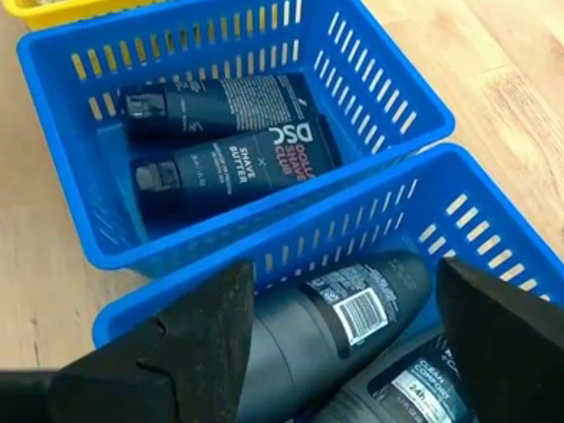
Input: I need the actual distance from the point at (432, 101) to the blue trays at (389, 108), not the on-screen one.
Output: Roughly 2.7 centimeters.
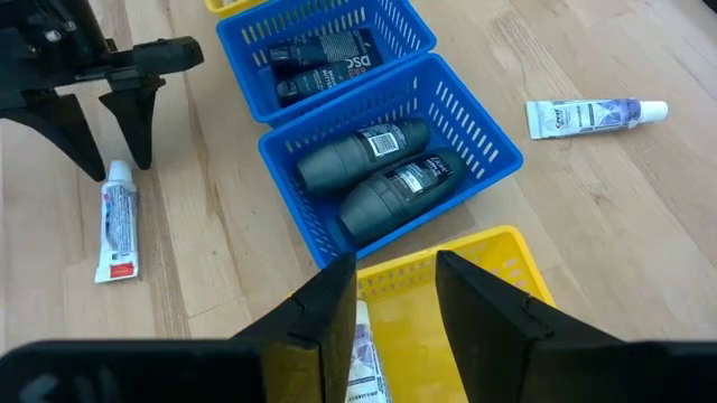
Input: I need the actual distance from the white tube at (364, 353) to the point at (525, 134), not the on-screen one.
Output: Roughly 22.1 centimeters.
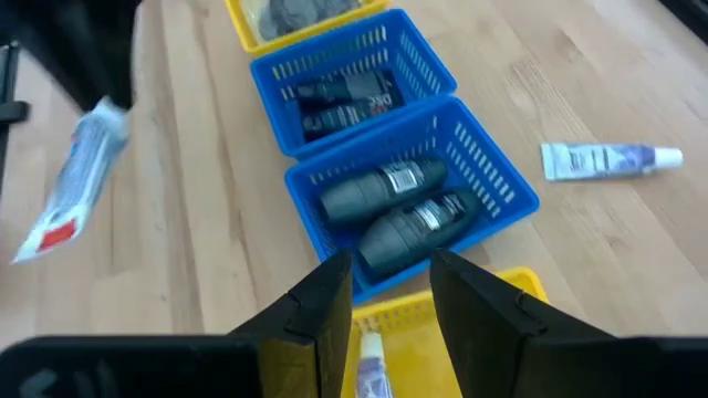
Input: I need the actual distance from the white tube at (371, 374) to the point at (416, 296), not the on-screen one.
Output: Roughly 6.0 centimeters.
